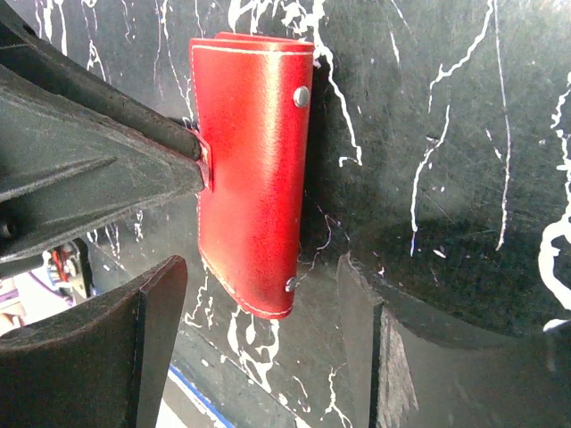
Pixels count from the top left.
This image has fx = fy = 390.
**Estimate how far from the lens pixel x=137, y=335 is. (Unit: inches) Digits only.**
3.8

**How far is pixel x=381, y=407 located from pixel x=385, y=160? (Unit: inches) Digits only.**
3.3

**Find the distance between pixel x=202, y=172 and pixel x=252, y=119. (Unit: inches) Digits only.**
1.7

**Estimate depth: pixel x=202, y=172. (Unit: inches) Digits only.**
6.5

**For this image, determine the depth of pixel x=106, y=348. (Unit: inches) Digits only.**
3.1

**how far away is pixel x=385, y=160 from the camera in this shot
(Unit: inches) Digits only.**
5.5

